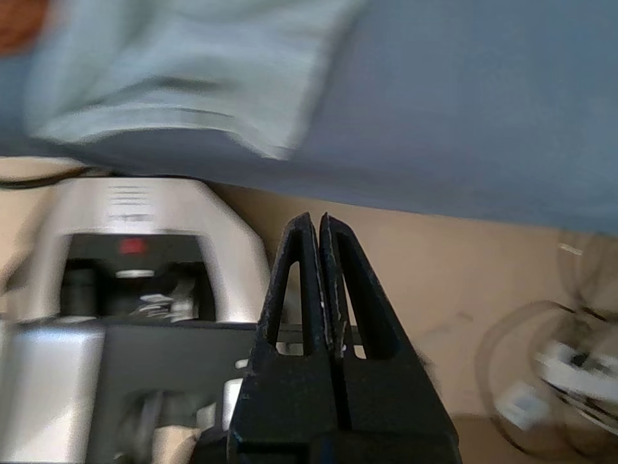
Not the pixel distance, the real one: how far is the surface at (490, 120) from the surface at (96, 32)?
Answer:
34.8 cm
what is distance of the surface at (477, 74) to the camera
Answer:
35.9 cm
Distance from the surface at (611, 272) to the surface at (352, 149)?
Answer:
89.9 cm
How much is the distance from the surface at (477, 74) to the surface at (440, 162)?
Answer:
7.8 cm
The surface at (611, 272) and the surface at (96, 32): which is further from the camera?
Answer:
the surface at (611, 272)
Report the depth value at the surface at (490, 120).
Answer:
36.8 cm
